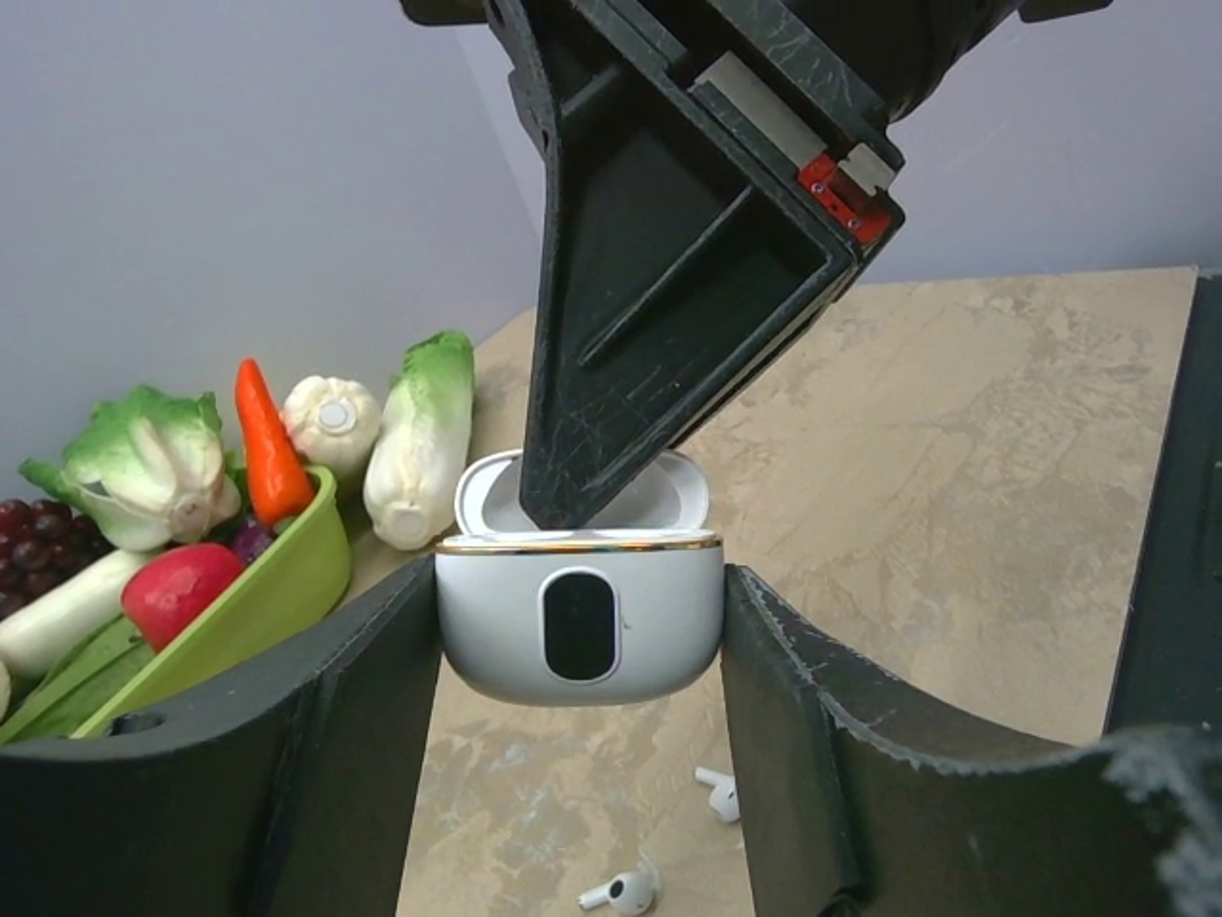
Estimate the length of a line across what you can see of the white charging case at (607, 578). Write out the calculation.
Actual size ≈ 5.1 cm
Opposite edges: (436, 578), (722, 578)
Size in the image = 722 − 436 = 286 px
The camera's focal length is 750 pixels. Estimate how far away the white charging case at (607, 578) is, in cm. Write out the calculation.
Distance = focal length × actual size ÷ size in the image = 750 × 5.1 ÷ 286 = 13.4 cm
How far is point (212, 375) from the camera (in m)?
0.676
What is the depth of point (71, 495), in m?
0.535
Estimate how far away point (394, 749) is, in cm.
11.1
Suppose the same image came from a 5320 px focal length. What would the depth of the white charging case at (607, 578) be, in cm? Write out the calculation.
Distance = focal length × actual size ÷ size in the image = 5320 × 5.1 ÷ 286 = 94.9 cm
